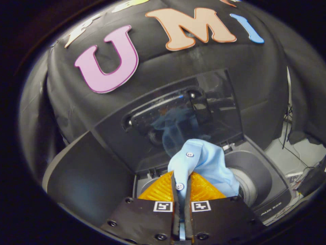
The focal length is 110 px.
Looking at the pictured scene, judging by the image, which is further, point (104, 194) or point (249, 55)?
point (249, 55)

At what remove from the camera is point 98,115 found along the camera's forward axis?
1.444ft

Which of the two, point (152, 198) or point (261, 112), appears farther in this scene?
point (261, 112)

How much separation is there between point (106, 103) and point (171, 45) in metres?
0.384

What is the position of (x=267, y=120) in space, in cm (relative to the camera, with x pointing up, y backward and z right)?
(2.6, -46.9, 64.3)

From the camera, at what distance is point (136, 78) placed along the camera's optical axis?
404 millimetres

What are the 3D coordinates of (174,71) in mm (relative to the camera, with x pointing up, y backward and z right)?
(227, -395, 39)

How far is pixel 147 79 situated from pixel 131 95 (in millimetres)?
95

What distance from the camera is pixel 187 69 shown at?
0.389 metres

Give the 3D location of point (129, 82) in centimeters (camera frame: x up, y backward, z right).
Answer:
(18.1, -40.8, -14.0)

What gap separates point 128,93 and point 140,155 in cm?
29.3

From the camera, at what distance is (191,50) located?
1.174ft

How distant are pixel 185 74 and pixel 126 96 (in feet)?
0.833

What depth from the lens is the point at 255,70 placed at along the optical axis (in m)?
0.360

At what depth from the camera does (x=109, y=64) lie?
0.373 meters

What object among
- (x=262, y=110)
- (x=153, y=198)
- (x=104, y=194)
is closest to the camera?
(x=153, y=198)

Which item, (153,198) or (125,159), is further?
(125,159)

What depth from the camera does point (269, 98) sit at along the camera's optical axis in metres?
0.416

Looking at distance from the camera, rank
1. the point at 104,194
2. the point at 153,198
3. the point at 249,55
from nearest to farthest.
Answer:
1. the point at 153,198
2. the point at 104,194
3. the point at 249,55

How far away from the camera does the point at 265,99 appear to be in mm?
420

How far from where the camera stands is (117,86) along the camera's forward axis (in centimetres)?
40.7

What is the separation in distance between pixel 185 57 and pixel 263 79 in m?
0.457

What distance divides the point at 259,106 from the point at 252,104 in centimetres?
6.2
